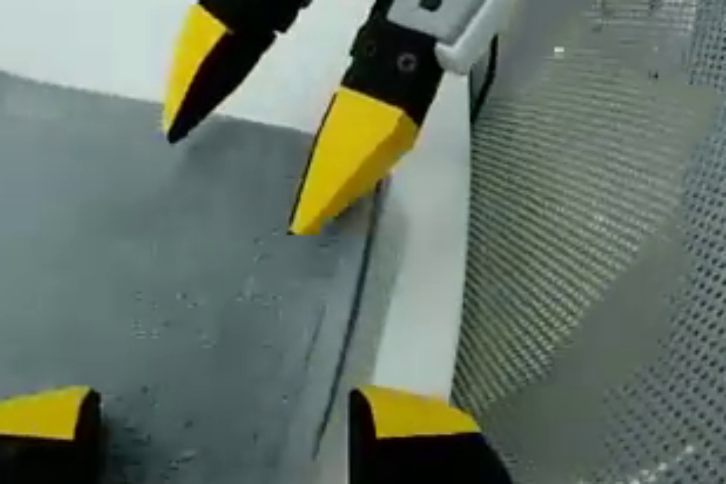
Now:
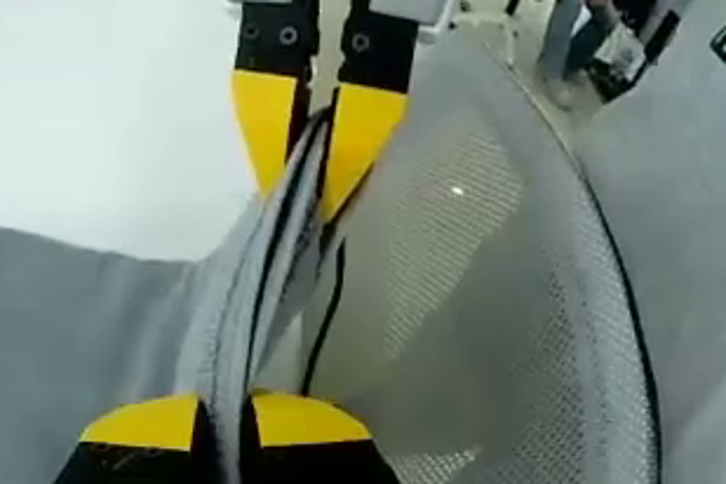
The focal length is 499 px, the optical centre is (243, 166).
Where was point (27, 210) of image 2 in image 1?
[103, 77]
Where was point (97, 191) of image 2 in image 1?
hidden
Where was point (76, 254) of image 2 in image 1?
[154, 117]
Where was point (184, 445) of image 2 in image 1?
on the gripper
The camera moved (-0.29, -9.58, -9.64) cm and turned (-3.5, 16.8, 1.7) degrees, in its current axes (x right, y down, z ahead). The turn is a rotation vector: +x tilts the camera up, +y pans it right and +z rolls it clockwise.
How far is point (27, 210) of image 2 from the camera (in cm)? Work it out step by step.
In image 1: (103, 77)
Lens distortion: too large to triangulate
Estimated depth ≈ 33.5 cm
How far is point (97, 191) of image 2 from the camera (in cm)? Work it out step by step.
In image 1: hidden, so can't triangulate
Estimated depth ≈ 35.7 cm
